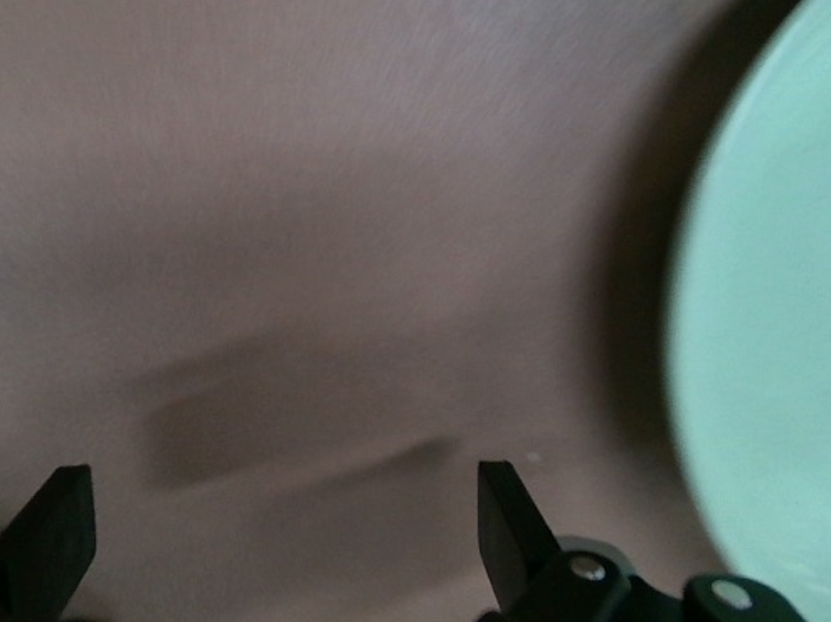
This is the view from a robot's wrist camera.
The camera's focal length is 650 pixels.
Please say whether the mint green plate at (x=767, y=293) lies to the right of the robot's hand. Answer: yes
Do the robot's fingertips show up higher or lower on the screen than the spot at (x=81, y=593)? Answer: higher
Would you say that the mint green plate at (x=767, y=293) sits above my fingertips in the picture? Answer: yes
